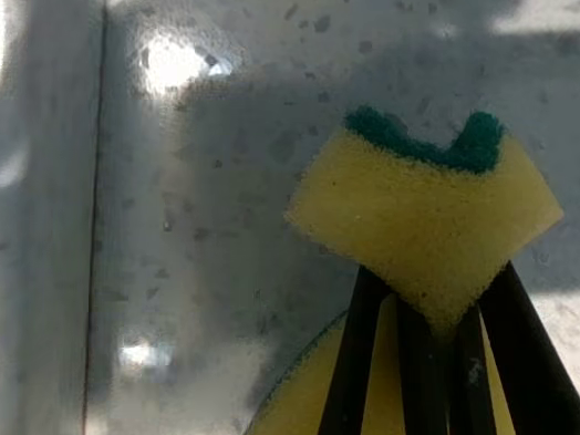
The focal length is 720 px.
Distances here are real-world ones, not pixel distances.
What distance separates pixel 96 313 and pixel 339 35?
0.071 m

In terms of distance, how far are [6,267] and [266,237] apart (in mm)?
49

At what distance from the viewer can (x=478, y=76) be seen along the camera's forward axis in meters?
0.127

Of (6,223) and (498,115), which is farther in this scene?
(498,115)

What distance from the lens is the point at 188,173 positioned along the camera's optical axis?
0.441 feet

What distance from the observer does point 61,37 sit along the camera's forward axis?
0.111 metres

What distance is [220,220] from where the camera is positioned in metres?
0.138

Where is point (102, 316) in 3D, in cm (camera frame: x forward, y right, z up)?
(14.4, -3.6, -1.9)

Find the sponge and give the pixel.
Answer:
(423, 216)

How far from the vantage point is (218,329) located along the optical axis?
0.145m

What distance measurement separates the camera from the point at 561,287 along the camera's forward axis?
143mm

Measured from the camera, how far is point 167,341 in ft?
0.476

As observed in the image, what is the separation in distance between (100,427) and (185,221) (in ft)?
0.162

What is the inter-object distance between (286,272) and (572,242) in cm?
5.8

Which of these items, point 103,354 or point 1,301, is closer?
point 1,301

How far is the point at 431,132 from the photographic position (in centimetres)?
13.2

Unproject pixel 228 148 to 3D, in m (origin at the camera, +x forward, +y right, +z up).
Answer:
(0.133, -0.010, 0.012)
